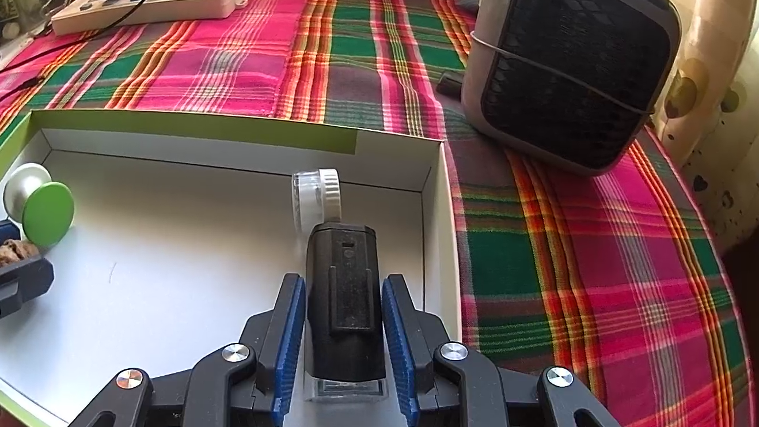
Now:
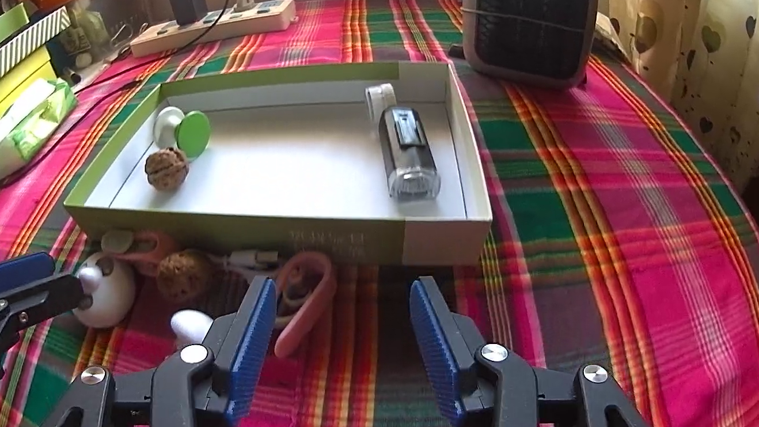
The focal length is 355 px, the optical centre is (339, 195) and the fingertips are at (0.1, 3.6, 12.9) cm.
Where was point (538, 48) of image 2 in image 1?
[572, 120]
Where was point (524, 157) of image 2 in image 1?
[524, 311]
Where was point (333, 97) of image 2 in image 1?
[254, 164]
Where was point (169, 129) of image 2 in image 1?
[21, 199]
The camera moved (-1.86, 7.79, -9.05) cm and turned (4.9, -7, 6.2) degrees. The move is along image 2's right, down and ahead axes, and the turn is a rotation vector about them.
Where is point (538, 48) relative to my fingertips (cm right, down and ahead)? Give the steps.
Same point in image 1: (572, 120)
Lens distortion: too large to triangulate
Estimated depth: about 23.9 cm
Right of the camera: about 16.2 cm
Down from the camera: about -12.0 cm
Offset = (right, down, depth) - fingertips = (16.2, -12.0, 23.9) - (0.1, 3.6, 12.9) = (16.1, -15.6, 11.0) cm
Between the fingers? no
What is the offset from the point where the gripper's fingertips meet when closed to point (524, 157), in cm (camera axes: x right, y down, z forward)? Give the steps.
Same point in image 1: (524, 311)
Lens distortion: too large to triangulate
Estimated depth: about 21.2 cm
Right of the camera: about 12.2 cm
Down from the camera: about -2.6 cm
Offset = (right, down, depth) - fingertips = (12.2, -2.6, 21.2) - (0.1, 3.6, 12.9) = (12.1, -6.2, 8.3) cm
Between the fingers? no
